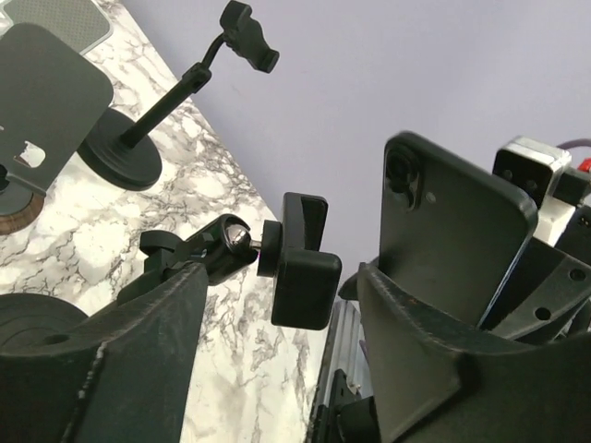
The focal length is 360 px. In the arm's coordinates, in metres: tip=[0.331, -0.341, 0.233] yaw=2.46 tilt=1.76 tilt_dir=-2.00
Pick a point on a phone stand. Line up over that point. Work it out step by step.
Phone stand: pixel (117, 149)
Where the gripper would land: (282, 271)
Offset right in the image: about -0.084 m
Offset up in the image: about 0.274 m
Image right, in the arm's axes = (cos(yaw), sin(yaw)) = (cos(2.46), sin(2.46)) = (-0.777, 0.630)
Image up, in the arm's axes = (-sin(yaw), cos(yaw)) = (-0.630, -0.777)
Move = offset right * image right + offset up * image up = -0.084 * (-0.777, 0.630) + 0.274 * (-0.630, -0.777) = (-0.107, -0.266) m
Target = tip + move = (0.331, -0.341) + (-0.107, -0.266) = (0.224, -0.607) m
Distance to move = sqrt((-0.107)^2 + (-0.266)^2) = 0.287 m
Already lined up (within 0.02 m)? 0.287 >= 0.02, so no
